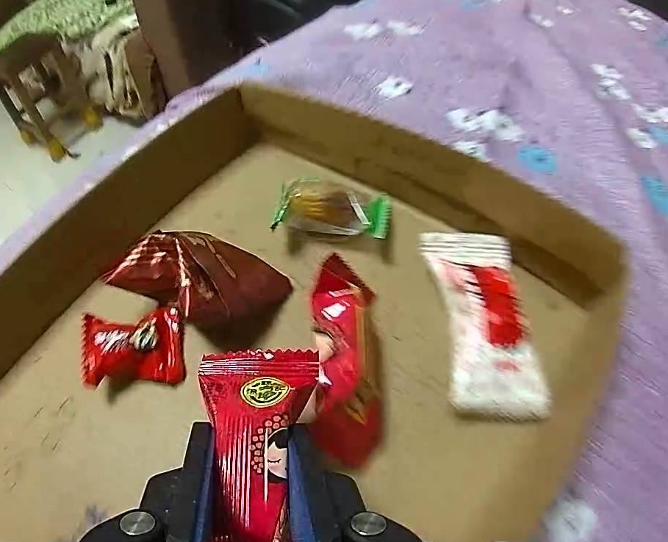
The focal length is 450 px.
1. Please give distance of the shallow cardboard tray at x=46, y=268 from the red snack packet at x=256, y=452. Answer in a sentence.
The segment joining the shallow cardboard tray at x=46, y=268 and the red snack packet at x=256, y=452 has a length of 13.5 cm.
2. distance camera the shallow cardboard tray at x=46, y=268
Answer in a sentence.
Looking through the camera, the shallow cardboard tray at x=46, y=268 is about 17.1 cm away.
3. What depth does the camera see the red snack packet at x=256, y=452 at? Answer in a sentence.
Looking through the camera, the red snack packet at x=256, y=452 is about 10.6 cm away.
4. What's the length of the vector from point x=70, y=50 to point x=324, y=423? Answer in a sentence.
distance from point x=70, y=50 to point x=324, y=423 is roughly 180.6 cm
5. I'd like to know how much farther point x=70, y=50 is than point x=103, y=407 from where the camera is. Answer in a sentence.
The camera's distance to point x=70, y=50 is greater than its distance to point x=103, y=407 by 120.9 cm.
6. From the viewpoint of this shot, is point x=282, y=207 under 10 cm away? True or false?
False.
